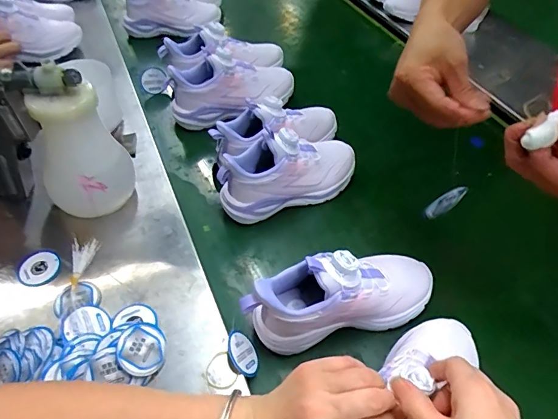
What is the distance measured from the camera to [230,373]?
43.3cm

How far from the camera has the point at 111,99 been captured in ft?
1.932

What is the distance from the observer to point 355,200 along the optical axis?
2.000ft

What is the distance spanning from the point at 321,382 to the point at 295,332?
0.116m

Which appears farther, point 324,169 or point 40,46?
point 40,46

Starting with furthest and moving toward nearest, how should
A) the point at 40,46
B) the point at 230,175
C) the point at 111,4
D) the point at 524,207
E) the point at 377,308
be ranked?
the point at 111,4
the point at 40,46
the point at 524,207
the point at 230,175
the point at 377,308

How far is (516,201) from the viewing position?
2.026 feet

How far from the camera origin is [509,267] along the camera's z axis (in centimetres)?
54.8

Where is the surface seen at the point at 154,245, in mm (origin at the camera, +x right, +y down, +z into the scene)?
(-157, 45, 535)

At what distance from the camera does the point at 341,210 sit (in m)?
0.603

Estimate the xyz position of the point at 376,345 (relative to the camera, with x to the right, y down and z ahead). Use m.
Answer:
(0.110, 0.153, 0.484)

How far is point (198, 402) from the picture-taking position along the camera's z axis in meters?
0.347

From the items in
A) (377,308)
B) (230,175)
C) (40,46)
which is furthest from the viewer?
(40,46)

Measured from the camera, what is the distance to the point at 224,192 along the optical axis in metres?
0.572

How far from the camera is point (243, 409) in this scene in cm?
35.2

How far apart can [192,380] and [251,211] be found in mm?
227

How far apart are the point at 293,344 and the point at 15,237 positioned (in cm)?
40.5

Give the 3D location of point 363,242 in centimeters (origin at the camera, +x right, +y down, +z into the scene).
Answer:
(11.5, 4.5, 58.6)

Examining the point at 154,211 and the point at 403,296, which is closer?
the point at 403,296

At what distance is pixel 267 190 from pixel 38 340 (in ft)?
0.993

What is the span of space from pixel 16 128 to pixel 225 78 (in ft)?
0.997

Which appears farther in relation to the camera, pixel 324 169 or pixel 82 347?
pixel 324 169

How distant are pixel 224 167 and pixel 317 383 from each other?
29.2 centimetres
